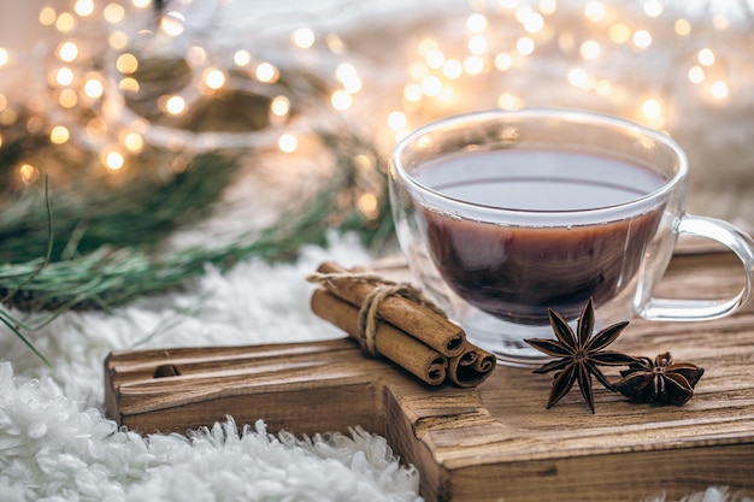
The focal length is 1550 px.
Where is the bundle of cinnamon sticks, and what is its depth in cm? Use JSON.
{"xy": [399, 329], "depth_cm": 48.1}
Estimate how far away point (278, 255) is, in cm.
60.3
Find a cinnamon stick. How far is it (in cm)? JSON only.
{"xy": [400, 312], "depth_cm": 48.1}
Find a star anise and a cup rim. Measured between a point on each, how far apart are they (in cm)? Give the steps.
Star anise: pixel (579, 354), depth ≈ 45.9 cm
Cup rim: pixel (537, 213), depth ≈ 45.4 cm
Difference across the image ≈ 4.4 cm
Depth difference = 45.9 - 45.4 = 0.5 cm
Distance = √(difference across the image² + depth difference²) = √(4.4² + 0.5²) = 4.4 cm
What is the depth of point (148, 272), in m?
0.566
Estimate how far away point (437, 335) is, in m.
0.463
